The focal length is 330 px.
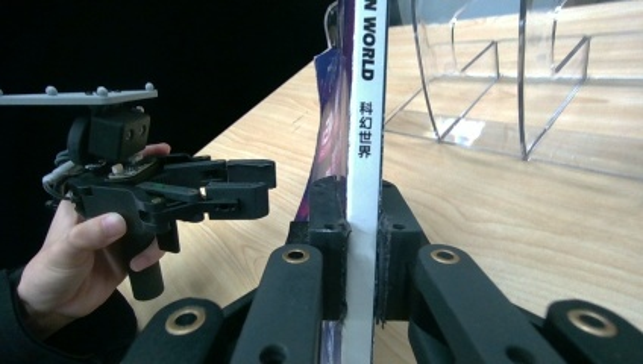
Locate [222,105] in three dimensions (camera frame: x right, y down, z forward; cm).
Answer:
(-44.1, -34.1, 147.1)

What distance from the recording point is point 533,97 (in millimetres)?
315

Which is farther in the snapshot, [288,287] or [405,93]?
[405,93]

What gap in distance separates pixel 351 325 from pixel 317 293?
2.6cm

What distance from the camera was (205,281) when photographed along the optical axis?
32.7cm

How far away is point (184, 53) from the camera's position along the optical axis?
4.274ft

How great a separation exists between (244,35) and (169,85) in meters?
0.400

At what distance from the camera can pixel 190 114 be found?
138.7 centimetres

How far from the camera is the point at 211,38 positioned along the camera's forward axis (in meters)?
1.354

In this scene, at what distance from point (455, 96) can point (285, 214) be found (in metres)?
0.231

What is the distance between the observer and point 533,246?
21.4 centimetres

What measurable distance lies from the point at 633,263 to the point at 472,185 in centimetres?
10.9

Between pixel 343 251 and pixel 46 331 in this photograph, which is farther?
pixel 46 331

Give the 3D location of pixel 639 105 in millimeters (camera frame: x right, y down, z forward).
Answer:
(251, -60, 259)

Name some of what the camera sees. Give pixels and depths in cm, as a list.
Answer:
- magazine (363, 152): 7.8 cm

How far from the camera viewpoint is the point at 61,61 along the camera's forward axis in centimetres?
105.3

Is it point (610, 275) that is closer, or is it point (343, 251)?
point (343, 251)

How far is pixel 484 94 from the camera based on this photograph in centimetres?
35.0
